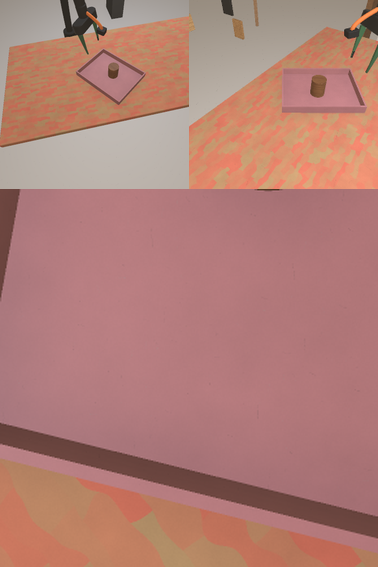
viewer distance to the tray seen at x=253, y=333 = 240 millimetres
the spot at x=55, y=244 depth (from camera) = 242 millimetres
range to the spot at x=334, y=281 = 235 millimetres
